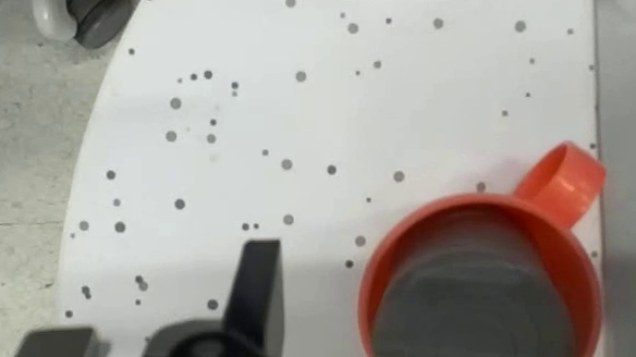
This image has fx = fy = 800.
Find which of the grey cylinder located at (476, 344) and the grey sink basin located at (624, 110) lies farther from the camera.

grey sink basin

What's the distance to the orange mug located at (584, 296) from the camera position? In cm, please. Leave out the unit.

17.7

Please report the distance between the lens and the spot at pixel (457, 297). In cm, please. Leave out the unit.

15.7

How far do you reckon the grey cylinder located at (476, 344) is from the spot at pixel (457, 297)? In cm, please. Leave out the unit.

1.0

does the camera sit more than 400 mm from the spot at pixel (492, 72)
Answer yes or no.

no

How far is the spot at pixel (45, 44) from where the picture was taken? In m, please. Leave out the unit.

0.805

